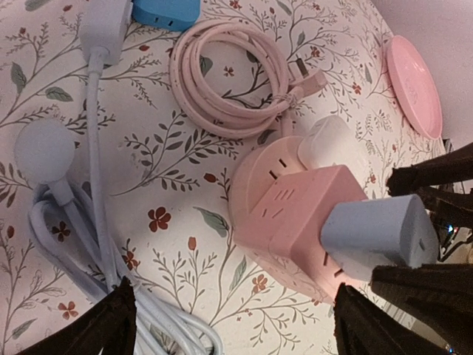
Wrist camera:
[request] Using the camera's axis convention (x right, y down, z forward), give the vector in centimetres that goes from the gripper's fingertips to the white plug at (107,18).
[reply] (-7.8, -14.7, 2.7)
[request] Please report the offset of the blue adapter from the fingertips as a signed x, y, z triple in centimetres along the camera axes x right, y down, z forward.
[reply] (-4.7, -17.7, 7.5)
